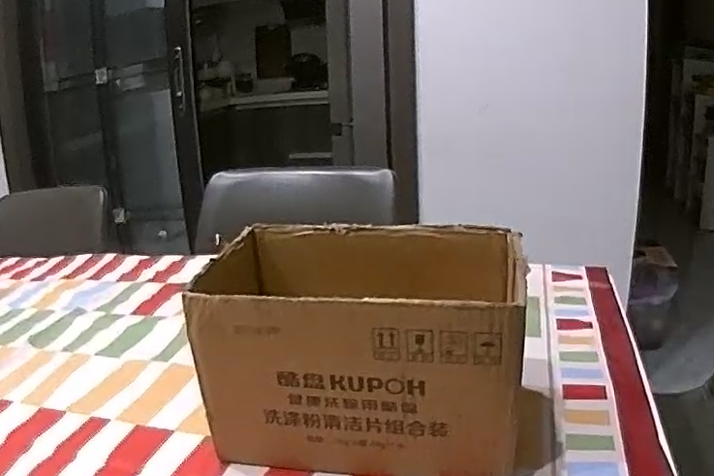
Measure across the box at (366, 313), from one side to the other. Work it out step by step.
True size ≈ 20.9 cm
Edges: (364, 475), (368, 224)
Size in pixels = √((368 − 364)² + (475 − 224)²) = 251 px
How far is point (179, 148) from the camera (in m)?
1.763
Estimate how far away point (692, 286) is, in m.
2.646
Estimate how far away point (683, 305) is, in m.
2.456
